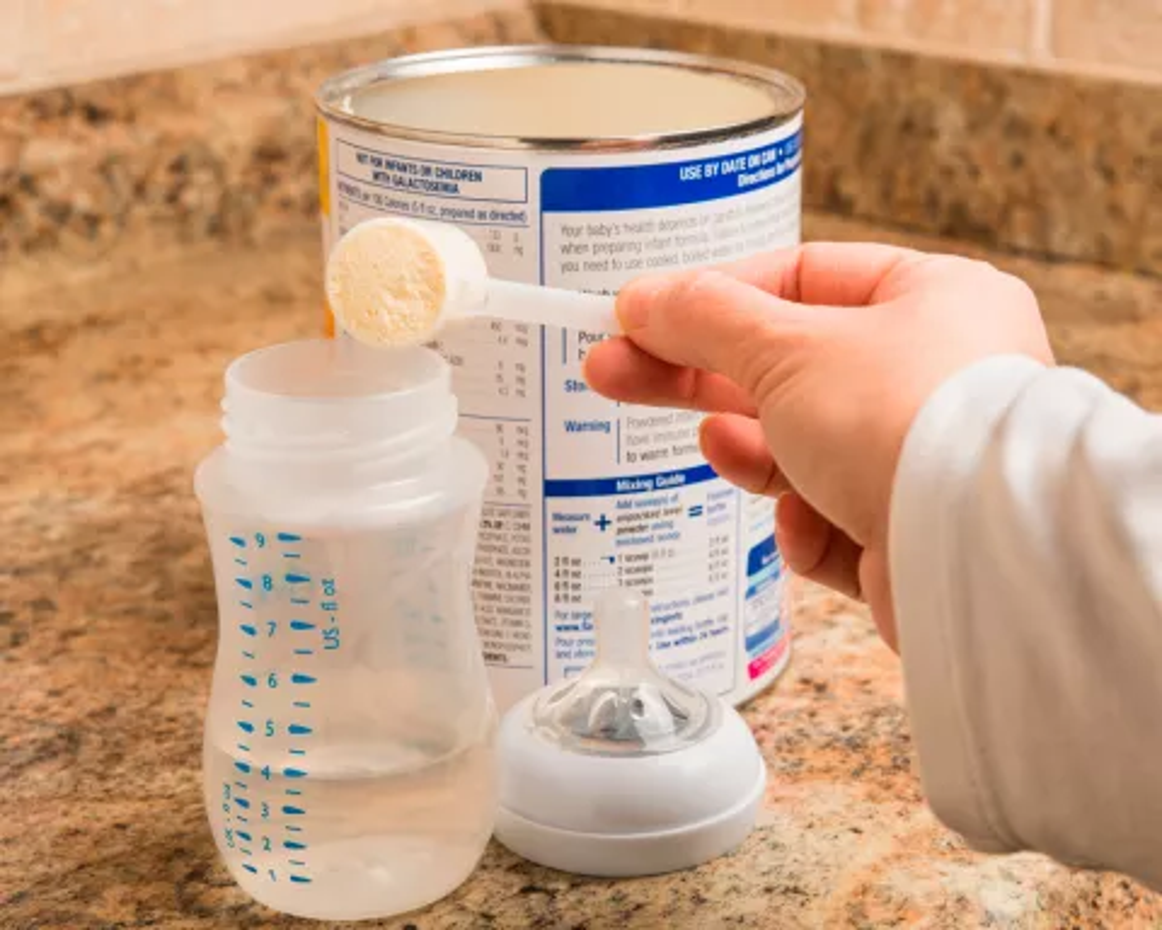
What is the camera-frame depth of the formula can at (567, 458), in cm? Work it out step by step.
Opposite edges: (509, 45), (509, 705)
Actual span parallel to the image plane: about 16.3 cm
Apparent span = 705 - 45 = 660 px
Focal length: about 3200 px
Distance from the camera = focal length * actual span / apparent span = 3200 * 16.3 / 660 = 79.0 cm
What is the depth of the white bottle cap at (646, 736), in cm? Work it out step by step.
Opposite edges: (630, 589), (630, 876)
Actual span parallel to the image plane: about 6.9 cm
Apparent span = 876 - 589 = 287 px
Distance from the camera = focal length * actual span / apparent span = 3200 * 6.9 / 287 = 76.9 cm
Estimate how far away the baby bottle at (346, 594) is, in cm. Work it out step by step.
Opposite edges: (338, 338), (353, 919)
Actual span parallel to the image plane: about 13.6 cm
Apparent span = sqrt((353 - 338)^2 + (919 - 338)^2) = 581 px
Distance from the camera = focal length * actual span / apparent span = 3200 * 13.6 / 581 = 74.9 cm
